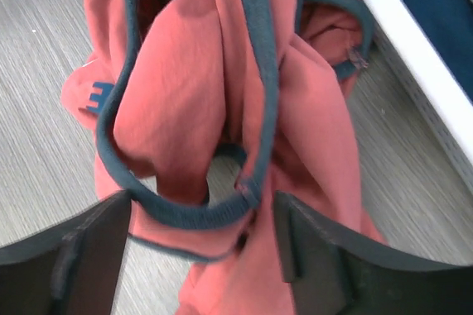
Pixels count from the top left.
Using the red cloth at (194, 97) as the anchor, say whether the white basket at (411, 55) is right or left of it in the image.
right
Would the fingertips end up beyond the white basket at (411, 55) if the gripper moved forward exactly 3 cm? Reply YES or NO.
NO
